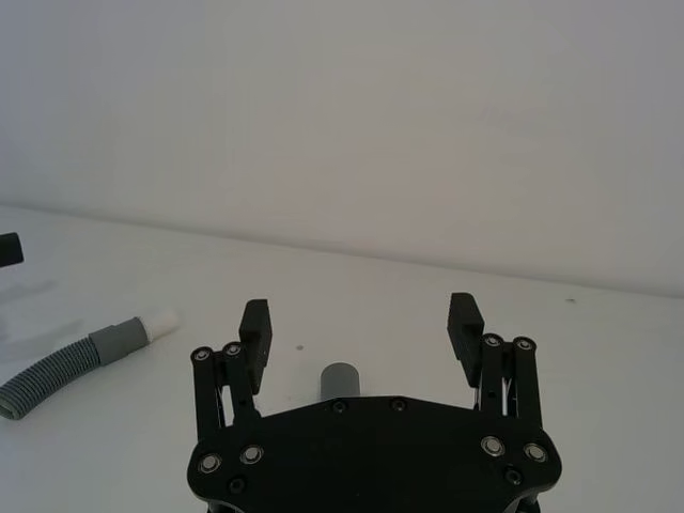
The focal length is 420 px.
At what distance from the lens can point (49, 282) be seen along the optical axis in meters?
0.41

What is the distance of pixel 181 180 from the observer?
0.49 m

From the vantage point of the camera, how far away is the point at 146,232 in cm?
50.0

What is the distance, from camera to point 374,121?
0.40m

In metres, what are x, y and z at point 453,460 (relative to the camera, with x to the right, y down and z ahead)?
(0.027, 0.049, 0.101)

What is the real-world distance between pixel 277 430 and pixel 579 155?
14.86 inches

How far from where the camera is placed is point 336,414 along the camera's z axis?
114 millimetres

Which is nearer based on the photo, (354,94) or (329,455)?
(329,455)

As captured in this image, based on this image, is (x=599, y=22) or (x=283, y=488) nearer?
(x=283, y=488)

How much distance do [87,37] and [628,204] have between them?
1.812 ft

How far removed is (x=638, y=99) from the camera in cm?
34.4

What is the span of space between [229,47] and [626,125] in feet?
1.19

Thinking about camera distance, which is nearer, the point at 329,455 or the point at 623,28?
the point at 329,455

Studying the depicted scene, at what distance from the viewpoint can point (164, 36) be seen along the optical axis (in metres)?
0.41

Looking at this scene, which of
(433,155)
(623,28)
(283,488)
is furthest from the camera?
(433,155)

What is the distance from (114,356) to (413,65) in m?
0.34

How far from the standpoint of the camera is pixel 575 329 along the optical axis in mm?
391

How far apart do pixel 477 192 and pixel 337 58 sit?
0.18 m

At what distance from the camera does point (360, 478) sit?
9.8 centimetres

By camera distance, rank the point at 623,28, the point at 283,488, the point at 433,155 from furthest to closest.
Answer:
the point at 433,155
the point at 623,28
the point at 283,488

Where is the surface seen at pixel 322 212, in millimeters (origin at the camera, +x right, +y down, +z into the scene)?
(-24, -49, 470)

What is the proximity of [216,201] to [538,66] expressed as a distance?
357mm

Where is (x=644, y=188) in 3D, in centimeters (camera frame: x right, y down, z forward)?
(27.3, -6.2, 37.7)
